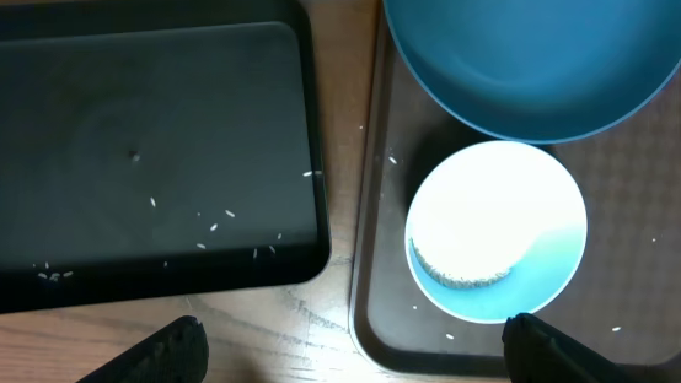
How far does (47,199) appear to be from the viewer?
11.50 inches

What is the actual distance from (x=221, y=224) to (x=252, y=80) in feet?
0.348

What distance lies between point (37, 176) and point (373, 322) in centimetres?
26.8

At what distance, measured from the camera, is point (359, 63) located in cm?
28.3

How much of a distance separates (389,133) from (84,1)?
21.7 centimetres

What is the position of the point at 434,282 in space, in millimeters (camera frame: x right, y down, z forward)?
(67, 65, 281)

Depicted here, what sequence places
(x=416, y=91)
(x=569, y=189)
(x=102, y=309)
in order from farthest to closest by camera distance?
(x=102, y=309), (x=416, y=91), (x=569, y=189)

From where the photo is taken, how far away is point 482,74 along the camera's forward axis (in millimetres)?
281

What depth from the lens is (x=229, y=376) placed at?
31.5cm

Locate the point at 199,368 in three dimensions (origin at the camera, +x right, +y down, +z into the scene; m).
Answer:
(-0.033, 0.042, 0.094)

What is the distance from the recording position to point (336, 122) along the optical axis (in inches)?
11.38

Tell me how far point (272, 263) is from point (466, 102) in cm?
18.0

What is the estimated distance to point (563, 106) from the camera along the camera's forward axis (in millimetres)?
270

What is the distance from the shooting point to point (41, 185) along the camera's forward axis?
0.291m

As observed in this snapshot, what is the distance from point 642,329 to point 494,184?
0.594 feet

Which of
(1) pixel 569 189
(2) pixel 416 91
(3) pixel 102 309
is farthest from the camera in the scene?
(3) pixel 102 309

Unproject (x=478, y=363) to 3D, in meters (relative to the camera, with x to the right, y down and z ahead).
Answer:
(0.110, 0.138, 0.312)

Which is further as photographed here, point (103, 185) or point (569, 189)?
point (103, 185)

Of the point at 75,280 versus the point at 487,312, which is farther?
the point at 75,280

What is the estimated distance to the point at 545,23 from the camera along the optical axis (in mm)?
277

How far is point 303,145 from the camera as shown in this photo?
0.290 meters

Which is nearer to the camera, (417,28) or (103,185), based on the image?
(417,28)

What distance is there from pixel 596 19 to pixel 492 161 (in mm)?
130
